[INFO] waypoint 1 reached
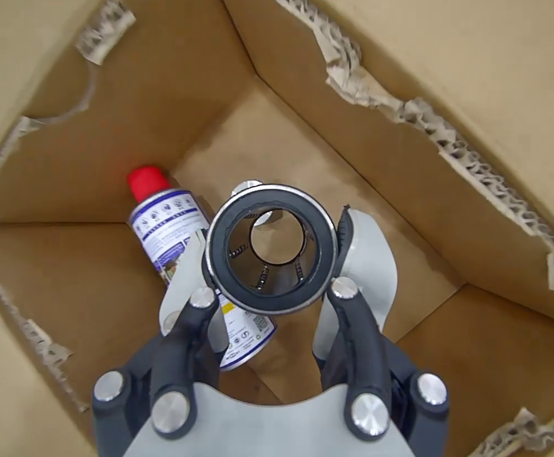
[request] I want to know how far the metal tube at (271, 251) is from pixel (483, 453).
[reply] 20.7 centimetres
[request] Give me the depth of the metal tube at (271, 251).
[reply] 27.0 centimetres
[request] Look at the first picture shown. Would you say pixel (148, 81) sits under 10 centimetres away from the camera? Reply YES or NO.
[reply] NO
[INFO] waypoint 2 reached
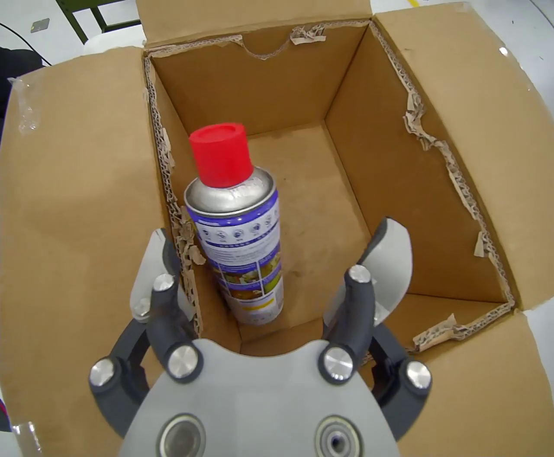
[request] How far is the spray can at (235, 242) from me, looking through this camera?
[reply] 12.4 centimetres
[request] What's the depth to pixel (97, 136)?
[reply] 14.0 centimetres
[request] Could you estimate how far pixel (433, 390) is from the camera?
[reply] 11.6 centimetres
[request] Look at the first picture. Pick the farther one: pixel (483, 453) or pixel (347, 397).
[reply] Pixel (483, 453)
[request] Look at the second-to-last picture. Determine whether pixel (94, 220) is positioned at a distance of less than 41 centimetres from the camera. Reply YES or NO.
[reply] YES
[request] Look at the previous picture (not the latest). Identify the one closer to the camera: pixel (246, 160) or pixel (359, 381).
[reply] Pixel (359, 381)
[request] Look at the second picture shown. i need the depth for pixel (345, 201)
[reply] 31.1 centimetres
